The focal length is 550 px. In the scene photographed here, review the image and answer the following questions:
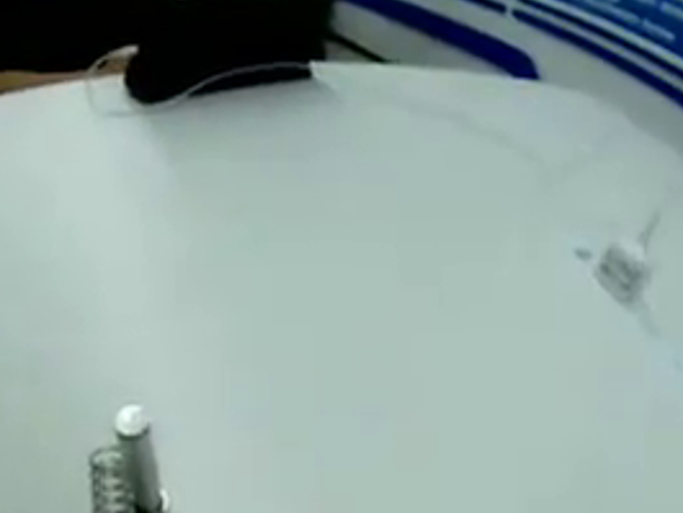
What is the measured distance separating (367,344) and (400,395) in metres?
0.04

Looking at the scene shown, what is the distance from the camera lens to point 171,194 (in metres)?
0.39

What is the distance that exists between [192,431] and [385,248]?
0.628 ft

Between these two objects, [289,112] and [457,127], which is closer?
[289,112]

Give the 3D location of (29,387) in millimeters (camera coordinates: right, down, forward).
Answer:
(-147, 59, 221)

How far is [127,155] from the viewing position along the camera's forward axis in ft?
1.42

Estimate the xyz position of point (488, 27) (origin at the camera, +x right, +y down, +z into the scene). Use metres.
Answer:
(0.841, -1.283, 2.750)

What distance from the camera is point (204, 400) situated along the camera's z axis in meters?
0.24

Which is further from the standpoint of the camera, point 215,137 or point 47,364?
point 215,137

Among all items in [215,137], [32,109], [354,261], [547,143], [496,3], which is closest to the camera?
[354,261]

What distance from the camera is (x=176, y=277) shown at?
1.005ft

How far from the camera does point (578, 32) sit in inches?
87.49

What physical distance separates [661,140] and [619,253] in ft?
2.22

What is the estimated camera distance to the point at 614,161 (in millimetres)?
663

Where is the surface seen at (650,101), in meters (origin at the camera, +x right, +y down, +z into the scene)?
(1.312, -0.703, 1.963)

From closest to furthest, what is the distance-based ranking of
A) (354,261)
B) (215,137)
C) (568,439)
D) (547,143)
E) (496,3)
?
(568,439)
(354,261)
(215,137)
(547,143)
(496,3)

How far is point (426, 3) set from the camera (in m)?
3.17

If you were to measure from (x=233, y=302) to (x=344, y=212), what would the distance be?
0.433 feet

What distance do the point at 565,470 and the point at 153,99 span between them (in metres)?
0.51

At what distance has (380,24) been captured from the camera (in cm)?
367.8

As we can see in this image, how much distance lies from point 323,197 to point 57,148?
0.24 metres

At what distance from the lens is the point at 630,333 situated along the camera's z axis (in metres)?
0.34

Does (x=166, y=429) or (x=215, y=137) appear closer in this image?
(x=166, y=429)
